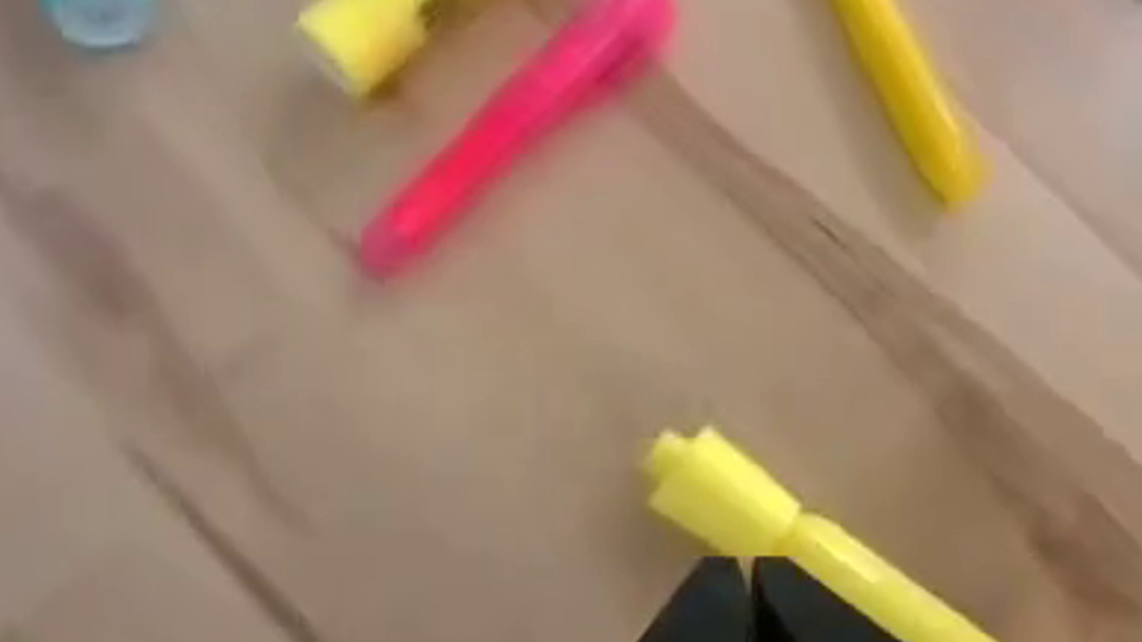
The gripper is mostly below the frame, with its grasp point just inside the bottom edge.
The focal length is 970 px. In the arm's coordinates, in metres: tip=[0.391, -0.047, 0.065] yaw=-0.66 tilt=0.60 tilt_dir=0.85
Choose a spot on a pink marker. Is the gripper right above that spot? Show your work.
Pink marker: pixel (516, 113)
Spot straight below the gripper: (713, 633)
Error right in the image ≈ -0.039 m
Error up in the image ≈ 0.100 m
Image right, in the arm's axes = (cos(yaw), sin(yaw)) = (cos(-0.66), sin(-0.66)) = (0.790, -0.613)
Image up, in the arm's axes = (-sin(yaw), cos(yaw)) = (0.613, 0.790)
Move = error right × image right + error up × image up = -0.039 × (0.790, -0.613) + 0.100 × (0.613, 0.790) = (0.030, 0.103) m
Target = tip + move = (0.391, -0.047) + (0.030, 0.103) = (0.421, 0.056) m
Distance to move = √(0.030² + 0.103²) = 0.107 m
Lined up (within 0.02 m)? 0.107 ≥ 0.02, so no
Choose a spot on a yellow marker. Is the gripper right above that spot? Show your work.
Yellow marker: pixel (915, 613)
Spot straight below the gripper: (713, 633)
Error right in the image ≈ 0.035 m
Error up in the image ≈ 0.003 m
Image right, in the arm's axes = (cos(yaw), sin(yaw)) = (cos(-0.66), sin(-0.66)) = (0.790, -0.613)
Image up, in the arm's axes = (-sin(yaw), cos(yaw)) = (0.613, 0.790)
Move = error right × image right + error up × image up = 0.035 × (0.790, -0.613) + 0.003 × (0.613, 0.790) = (0.029, -0.019) m
Target = tip + move = (0.391, -0.047) + (0.029, -0.019) = (0.420, -0.066) m
Distance to move = √(0.029² + (-0.019)²) = 0.035 m
Lined up (within 0.02 m)? 0.035 ≥ 0.02, so no
